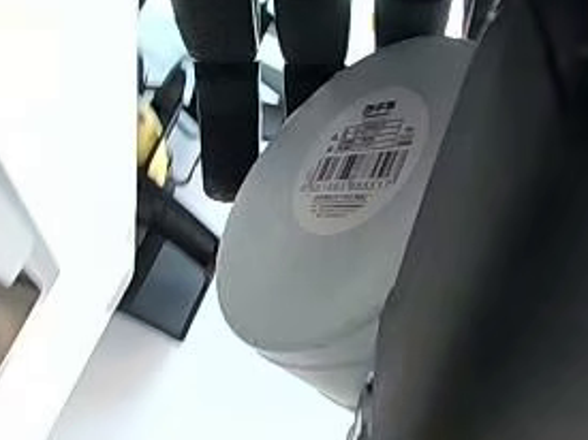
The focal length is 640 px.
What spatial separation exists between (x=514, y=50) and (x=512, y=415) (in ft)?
0.104

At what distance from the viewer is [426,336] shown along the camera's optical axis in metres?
0.062

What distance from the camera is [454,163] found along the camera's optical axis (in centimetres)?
6.0

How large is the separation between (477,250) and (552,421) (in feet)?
0.056

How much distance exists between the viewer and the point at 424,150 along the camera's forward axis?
9.8cm

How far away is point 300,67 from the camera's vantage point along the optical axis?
0.148m

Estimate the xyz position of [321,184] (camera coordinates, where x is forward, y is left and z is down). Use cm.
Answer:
(11.5, -0.5, -0.7)

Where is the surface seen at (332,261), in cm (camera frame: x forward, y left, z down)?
(10.0, -0.6, 0.6)

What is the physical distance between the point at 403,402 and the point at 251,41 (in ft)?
0.307

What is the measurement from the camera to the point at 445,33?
131mm

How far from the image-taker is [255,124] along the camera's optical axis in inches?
6.11

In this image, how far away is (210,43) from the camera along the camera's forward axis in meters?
0.137

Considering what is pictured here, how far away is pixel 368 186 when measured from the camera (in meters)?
0.104

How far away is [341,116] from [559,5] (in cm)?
7.9

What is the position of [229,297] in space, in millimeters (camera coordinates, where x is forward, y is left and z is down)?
(116, 11, 13)

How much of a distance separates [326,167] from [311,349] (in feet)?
0.120

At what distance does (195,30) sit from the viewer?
0.134m
